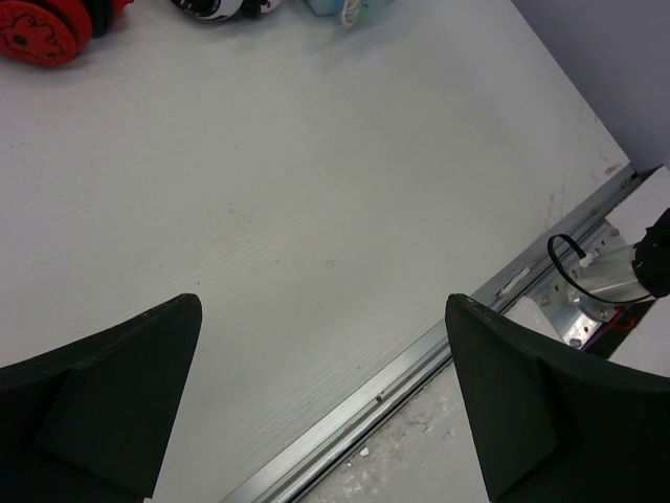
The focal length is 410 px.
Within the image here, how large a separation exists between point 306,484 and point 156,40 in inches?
17.99

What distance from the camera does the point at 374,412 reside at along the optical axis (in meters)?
0.38

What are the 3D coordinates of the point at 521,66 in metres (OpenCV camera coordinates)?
(0.281, -0.290, 0.617)

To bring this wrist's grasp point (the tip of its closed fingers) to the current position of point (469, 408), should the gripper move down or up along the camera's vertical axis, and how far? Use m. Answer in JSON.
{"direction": "down", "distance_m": 0.030}

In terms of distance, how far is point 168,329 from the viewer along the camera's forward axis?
12.4 cm

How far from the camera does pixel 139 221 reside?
1.198 feet

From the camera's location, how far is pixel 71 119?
37.1 cm

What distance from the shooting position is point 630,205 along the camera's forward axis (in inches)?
23.10

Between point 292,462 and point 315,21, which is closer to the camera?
point 292,462

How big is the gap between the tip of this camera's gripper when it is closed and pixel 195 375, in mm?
241

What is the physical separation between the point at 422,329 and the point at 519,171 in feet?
0.90

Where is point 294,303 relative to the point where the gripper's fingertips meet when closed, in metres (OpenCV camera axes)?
(-0.035, 0.028, 0.241)

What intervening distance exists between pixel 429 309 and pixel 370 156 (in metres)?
0.18

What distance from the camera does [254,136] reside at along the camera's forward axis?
0.43 m

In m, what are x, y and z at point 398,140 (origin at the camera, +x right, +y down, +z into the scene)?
(0.073, -0.139, 0.492)

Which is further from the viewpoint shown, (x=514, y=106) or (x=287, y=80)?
(x=514, y=106)

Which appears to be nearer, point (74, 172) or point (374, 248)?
point (74, 172)

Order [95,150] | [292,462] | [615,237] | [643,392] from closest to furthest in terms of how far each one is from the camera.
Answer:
[643,392] → [292,462] → [95,150] → [615,237]

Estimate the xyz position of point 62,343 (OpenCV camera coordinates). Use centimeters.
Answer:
(-21.7, 6.8, 31.9)

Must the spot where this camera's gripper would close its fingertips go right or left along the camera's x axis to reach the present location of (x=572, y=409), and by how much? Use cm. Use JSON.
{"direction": "right", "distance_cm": 4.6}

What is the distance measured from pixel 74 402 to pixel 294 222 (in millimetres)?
341

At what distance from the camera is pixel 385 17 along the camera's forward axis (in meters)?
0.55

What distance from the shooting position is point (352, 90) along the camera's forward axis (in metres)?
0.49

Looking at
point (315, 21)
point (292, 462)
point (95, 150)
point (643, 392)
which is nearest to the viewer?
point (643, 392)

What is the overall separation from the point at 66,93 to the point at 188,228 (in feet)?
0.56

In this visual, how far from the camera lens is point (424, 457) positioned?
38.4 cm

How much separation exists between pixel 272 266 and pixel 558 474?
0.34m
